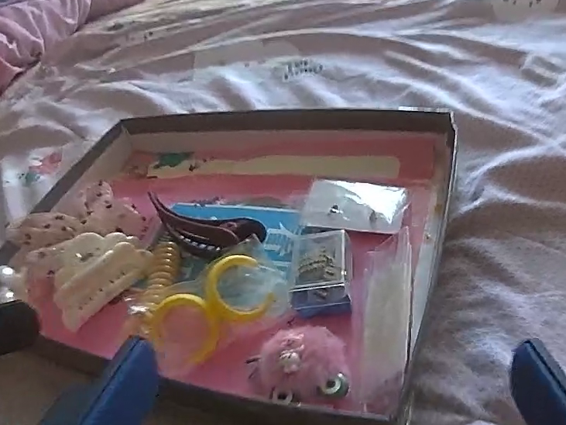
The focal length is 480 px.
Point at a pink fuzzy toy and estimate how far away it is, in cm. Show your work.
Location: (300, 359)
Endpoints: (259, 366), (346, 361)
Size in the image = √((346 − 259)² + (366 − 361)²) = 87 px
Actual size ≈ 4.0 cm
Distance from the camera = focal length × actual size ÷ size in the image = 480 × 4.0 ÷ 87 = 22.1 cm
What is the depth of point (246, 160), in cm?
38.2
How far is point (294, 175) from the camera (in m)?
0.355
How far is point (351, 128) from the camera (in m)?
0.355
